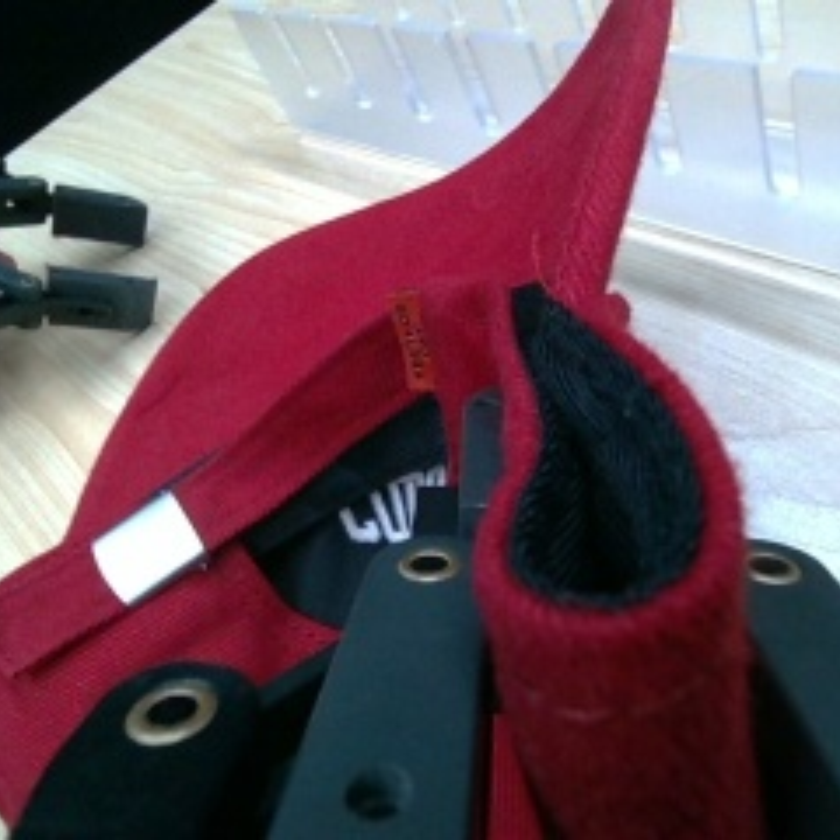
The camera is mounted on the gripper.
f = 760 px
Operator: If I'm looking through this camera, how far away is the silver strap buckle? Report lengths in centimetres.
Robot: Depth: 21.4 cm.
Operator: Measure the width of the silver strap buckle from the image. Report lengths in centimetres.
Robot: Best guess: 2.9 cm.
